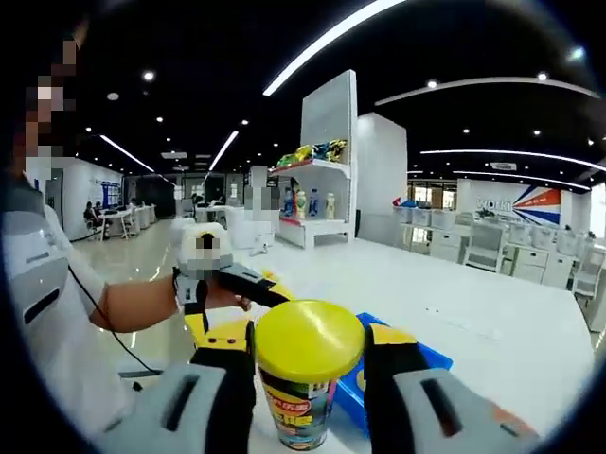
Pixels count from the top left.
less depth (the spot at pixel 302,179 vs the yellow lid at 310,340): the yellow lid at 310,340
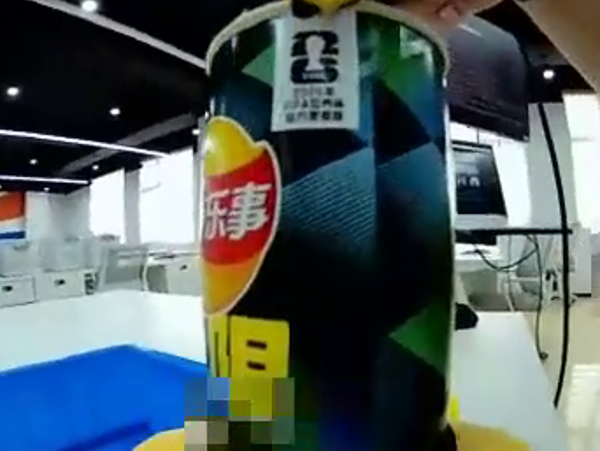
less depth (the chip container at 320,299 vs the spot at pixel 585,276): the chip container at 320,299
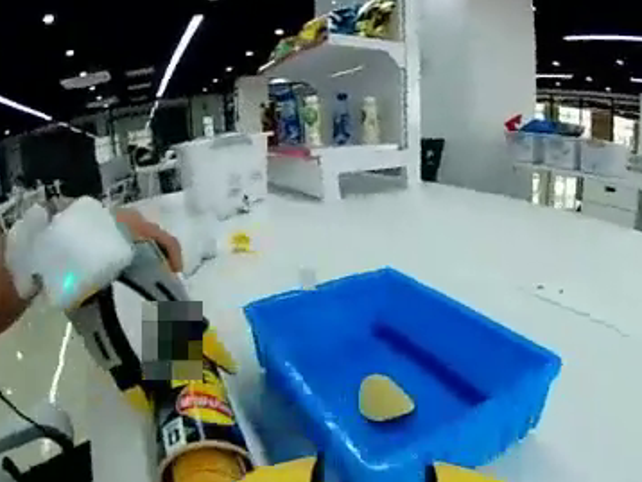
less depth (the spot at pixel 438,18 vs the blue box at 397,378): the blue box at 397,378
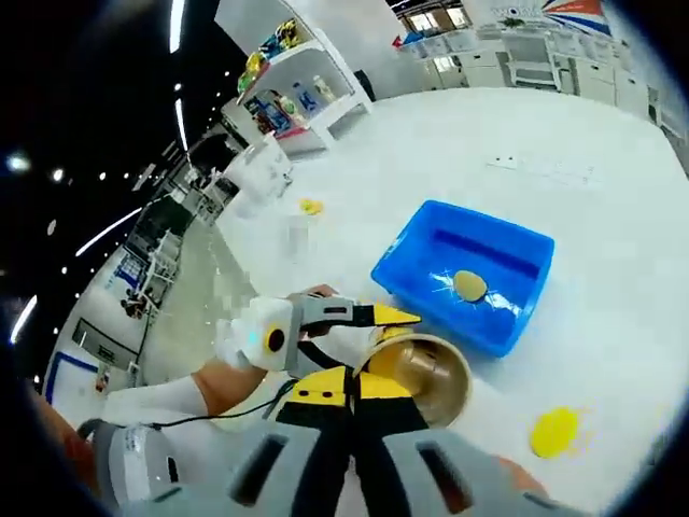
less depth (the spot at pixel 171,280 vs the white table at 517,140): the white table at 517,140
